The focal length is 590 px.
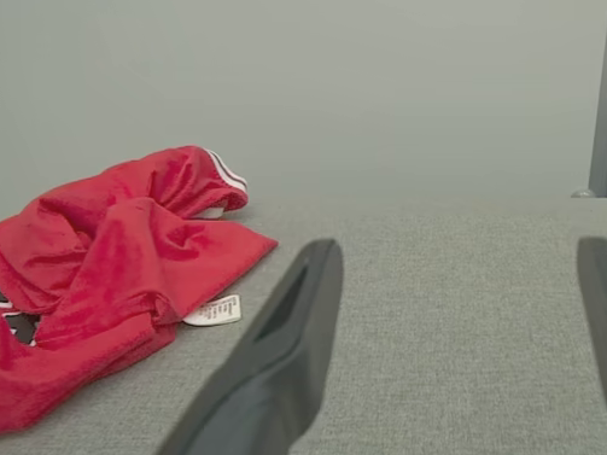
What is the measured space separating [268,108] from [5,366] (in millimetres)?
586

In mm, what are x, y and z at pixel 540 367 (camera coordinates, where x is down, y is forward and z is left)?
(72, 281, -117)

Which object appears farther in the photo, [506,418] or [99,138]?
[99,138]

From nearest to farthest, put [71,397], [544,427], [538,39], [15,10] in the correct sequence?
[544,427] < [71,397] < [538,39] < [15,10]

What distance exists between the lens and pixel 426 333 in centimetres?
31.9

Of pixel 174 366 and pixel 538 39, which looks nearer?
pixel 174 366

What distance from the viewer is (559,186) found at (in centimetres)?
78.5

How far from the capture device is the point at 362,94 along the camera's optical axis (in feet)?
2.62

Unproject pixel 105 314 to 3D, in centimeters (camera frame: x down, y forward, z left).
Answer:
(4.5, 34.3, 9.8)

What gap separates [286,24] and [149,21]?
17.8cm

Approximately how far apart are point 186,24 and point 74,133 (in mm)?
240

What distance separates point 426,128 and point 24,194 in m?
0.61

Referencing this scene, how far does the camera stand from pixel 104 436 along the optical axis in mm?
297

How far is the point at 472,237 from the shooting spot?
42.2 cm

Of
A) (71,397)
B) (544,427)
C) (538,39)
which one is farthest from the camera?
(538,39)

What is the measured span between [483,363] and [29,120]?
0.83 meters

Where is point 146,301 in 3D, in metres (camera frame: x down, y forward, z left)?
(0.038, 0.339, 0.078)

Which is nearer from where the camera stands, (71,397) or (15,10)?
(71,397)

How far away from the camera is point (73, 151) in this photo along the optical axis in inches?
37.47

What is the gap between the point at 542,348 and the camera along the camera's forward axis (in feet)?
0.96

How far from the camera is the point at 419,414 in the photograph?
27.0 centimetres

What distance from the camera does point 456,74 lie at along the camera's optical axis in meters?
0.75

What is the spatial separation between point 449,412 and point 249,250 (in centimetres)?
19.1
